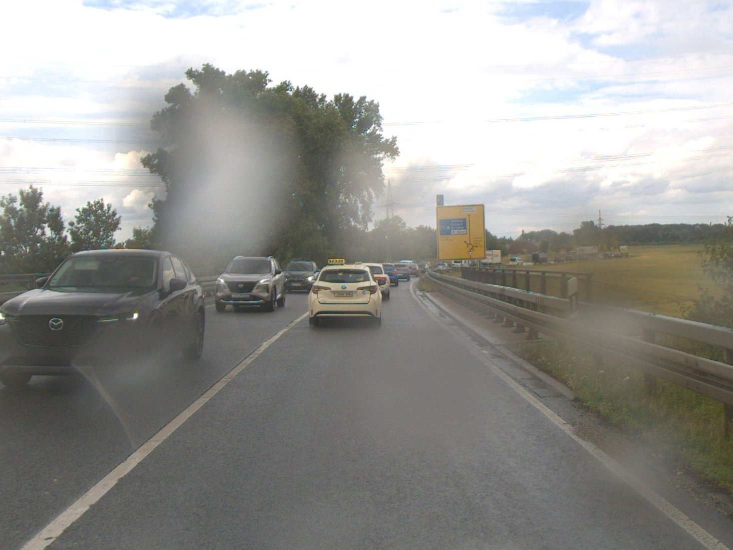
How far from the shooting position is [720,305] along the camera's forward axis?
10.9m

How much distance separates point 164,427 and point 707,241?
753 centimetres

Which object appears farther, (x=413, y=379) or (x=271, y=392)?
(x=413, y=379)

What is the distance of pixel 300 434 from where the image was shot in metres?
7.32

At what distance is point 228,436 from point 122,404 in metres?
2.14

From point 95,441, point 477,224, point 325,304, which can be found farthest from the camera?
point 477,224

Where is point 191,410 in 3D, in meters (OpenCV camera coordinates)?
(-1.85, 1.37, 8.52)

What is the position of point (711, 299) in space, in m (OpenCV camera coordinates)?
(4.72, 0.32, 11.11)

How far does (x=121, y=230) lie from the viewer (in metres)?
76.8

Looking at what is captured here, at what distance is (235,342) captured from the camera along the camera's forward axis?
50.2ft

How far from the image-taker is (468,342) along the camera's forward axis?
15515 mm

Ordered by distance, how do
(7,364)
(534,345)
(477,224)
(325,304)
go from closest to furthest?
(7,364)
(534,345)
(325,304)
(477,224)

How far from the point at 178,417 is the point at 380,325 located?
11.2 m

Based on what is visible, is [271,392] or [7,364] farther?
[7,364]

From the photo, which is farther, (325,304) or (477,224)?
(477,224)

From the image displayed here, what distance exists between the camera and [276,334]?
1718 centimetres

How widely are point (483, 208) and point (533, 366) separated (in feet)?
188

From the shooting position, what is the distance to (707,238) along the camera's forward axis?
1085 cm

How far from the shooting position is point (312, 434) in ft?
24.2

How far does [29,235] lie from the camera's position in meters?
61.3

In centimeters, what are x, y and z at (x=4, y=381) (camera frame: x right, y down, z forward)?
(-477, 134, 1055)

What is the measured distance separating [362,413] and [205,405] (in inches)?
71.9

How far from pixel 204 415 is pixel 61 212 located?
198 ft
